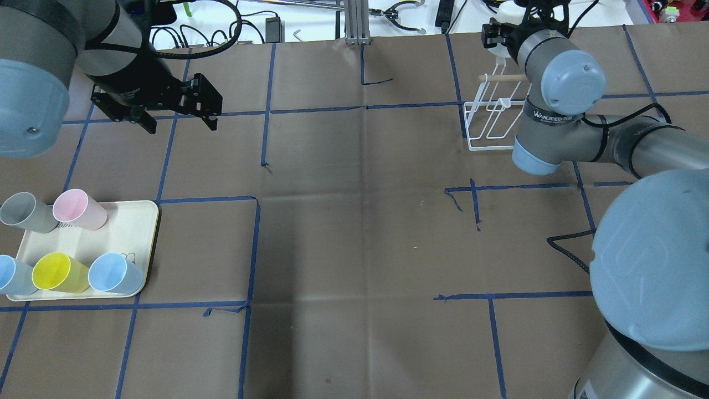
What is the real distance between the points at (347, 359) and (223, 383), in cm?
24.0
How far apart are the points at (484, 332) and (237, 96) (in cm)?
82.6
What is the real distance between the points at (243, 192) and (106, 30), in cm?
56.2
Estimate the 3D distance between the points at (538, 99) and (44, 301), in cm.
102.2
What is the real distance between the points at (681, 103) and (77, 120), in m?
1.53
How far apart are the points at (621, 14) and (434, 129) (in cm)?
74.8
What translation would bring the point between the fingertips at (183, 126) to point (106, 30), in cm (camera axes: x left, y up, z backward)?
-2.3, 5.0, 21.1
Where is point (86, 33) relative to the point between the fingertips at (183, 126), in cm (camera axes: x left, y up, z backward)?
-1.2, 4.2, 22.4
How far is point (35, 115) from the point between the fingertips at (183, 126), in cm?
30.7
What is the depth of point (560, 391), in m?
0.70
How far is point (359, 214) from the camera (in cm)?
86.5
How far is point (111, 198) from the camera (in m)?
0.91
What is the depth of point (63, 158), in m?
0.98
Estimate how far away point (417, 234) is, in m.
0.84
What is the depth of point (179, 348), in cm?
76.7
